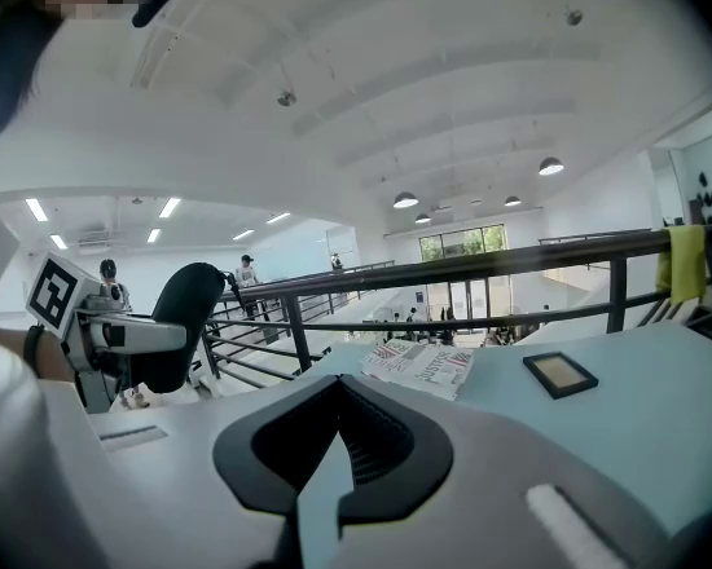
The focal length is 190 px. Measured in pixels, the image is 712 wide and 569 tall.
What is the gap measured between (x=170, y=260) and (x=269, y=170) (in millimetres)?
4070

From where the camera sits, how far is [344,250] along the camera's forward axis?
17.508ft

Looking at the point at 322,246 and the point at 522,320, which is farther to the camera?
the point at 322,246

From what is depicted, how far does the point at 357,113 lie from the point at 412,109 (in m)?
0.961

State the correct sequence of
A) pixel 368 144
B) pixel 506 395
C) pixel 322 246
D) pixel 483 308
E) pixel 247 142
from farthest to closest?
pixel 483 308 → pixel 322 246 → pixel 368 144 → pixel 247 142 → pixel 506 395

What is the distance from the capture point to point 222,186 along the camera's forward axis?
2238 millimetres

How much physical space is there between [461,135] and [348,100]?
8.210 feet

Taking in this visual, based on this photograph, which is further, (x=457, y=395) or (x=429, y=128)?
(x=429, y=128)

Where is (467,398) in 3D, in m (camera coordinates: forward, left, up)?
(0.334, -0.224, -0.228)

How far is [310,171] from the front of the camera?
3.622m

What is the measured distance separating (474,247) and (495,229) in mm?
906

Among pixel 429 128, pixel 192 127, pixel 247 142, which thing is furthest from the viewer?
pixel 429 128

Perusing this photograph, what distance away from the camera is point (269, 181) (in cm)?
291.9

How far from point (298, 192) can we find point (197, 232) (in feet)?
11.627

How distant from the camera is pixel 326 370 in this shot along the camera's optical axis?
1.773 feet

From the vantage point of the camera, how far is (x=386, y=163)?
13.776 feet

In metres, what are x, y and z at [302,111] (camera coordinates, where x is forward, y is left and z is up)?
(2.479, 0.840, 2.834)

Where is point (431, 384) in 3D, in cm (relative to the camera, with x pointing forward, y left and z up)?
(37.1, -15.8, -20.8)

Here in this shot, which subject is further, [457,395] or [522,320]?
[522,320]

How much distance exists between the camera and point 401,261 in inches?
266.68

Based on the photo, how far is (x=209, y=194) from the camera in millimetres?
2094

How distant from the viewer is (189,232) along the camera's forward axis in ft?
14.113

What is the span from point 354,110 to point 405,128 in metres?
1.139
